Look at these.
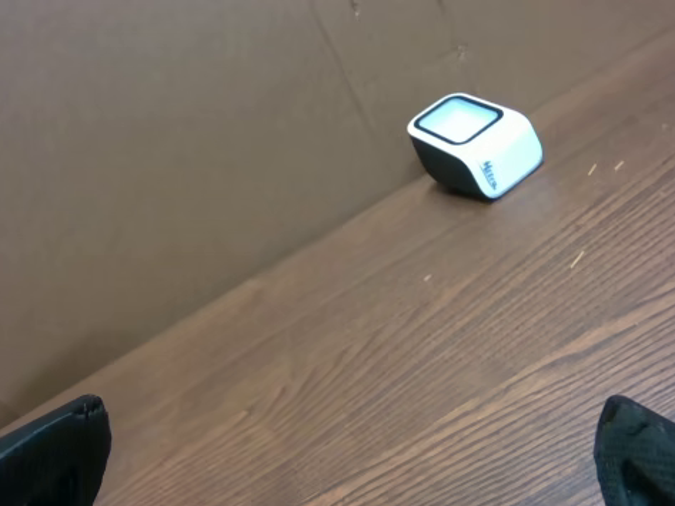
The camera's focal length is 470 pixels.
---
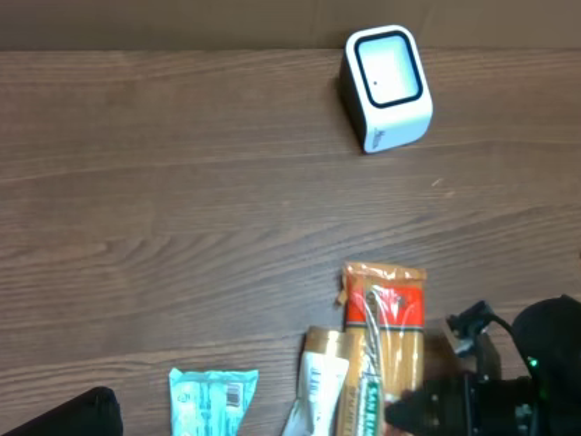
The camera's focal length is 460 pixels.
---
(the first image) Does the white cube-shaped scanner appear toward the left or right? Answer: right
